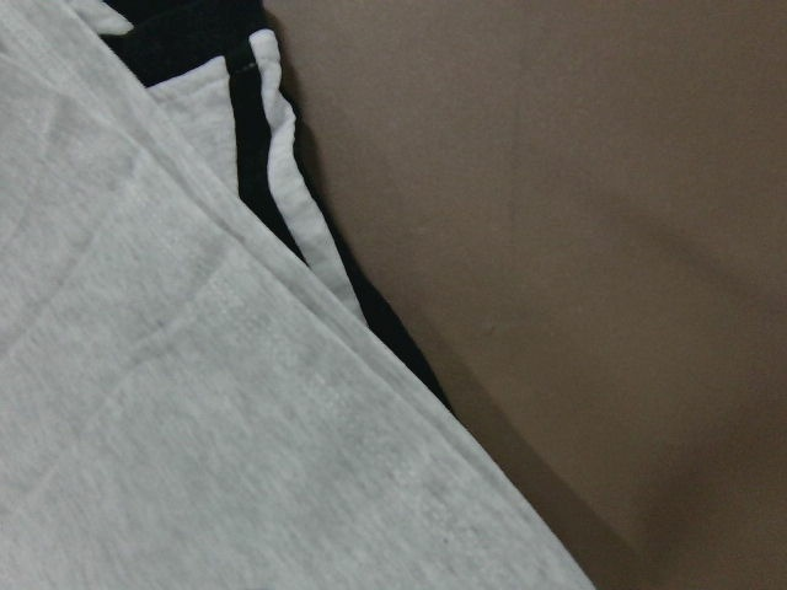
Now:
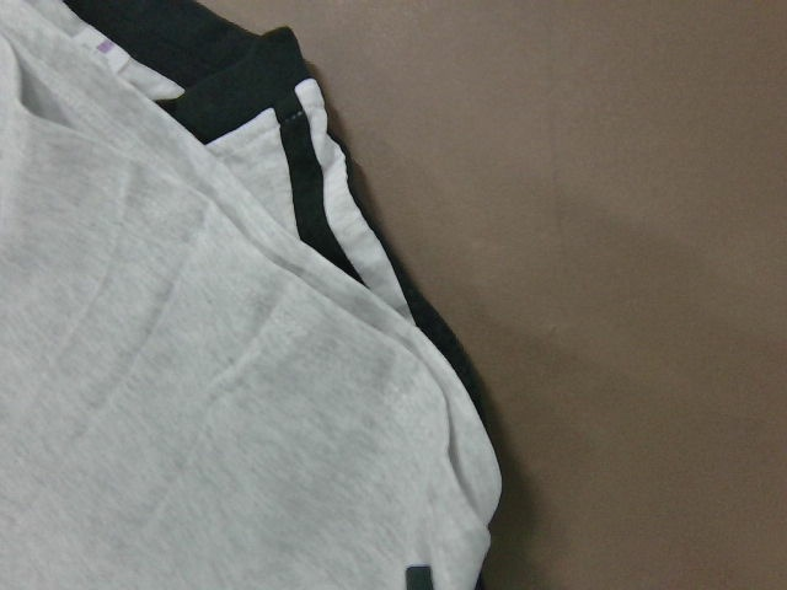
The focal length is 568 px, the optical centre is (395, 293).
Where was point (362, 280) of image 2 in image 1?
[301, 255]
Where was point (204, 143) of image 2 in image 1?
[146, 85]
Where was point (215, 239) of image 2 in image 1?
[145, 190]
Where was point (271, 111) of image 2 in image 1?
[221, 59]
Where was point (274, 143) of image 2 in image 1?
[222, 94]
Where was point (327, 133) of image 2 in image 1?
[279, 90]
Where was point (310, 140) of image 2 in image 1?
[260, 96]
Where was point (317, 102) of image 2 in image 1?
[272, 55]
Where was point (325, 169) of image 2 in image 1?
[273, 128]
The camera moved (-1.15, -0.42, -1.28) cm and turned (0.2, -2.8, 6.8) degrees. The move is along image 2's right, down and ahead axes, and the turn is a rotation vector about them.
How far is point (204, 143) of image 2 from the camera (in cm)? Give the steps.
In image 1: (146, 85)
Lens distortion: small
Without the rotation = (146, 85) rotated by (-0.2, 2.8, -6.8) degrees = (157, 120)
Disparity in x = 157 - 204 = -47 px
Pixels from centre = 157 - 395 = -238 px
Depth = (focal length * move right - pixels from centre * move ahead) / disparity = (568 * (-1.15) - (-238) * (-1.28)) / (-47) = (-653.2 - 304.64) / (-47) = -957.84 / (-47) = 20.4 cm
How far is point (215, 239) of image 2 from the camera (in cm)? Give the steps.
In image 1: (145, 190)
Lens distortion: small
Without the rotation = (145, 190) rotated by (-0.2, 2.8, -6.8) degrees = (168, 222)
Disparity in x = 168 - 215 = -47 px
Pixels from centre = 168 - 395 = -227 px
Depth = (focal length * move right - pixels from centre * move ahead) / disparity = (568 * (-1.15) - (-227) * (-1.28)) / (-47) = (-653.2 - 290.56) / (-47) = -943.76 / (-47) = 20.1 cm
